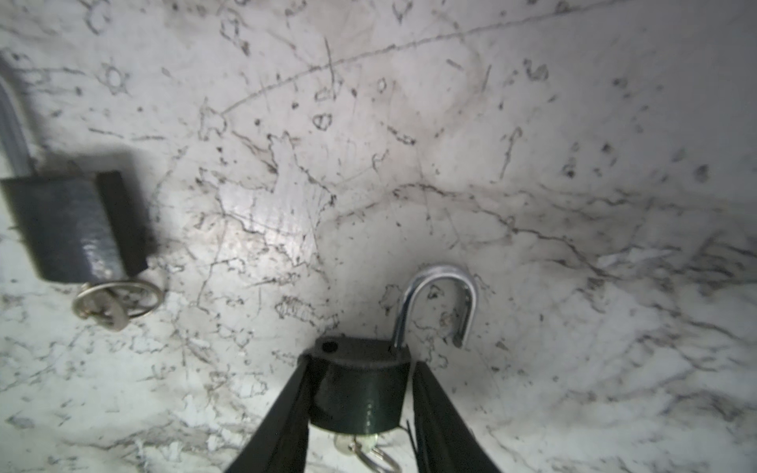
Splitting the picture with one vertical line so the black padlock @ (x=360, y=393) and the key @ (x=110, y=305) land on different sides, which side gets the black padlock @ (x=360, y=393): left or right?
A. left
B. right
B.
Someone behind the camera is looking at the black padlock @ (x=360, y=393). Which way should they turn their head to see the key @ (x=110, y=305), right or left?
A. right
B. left
B.
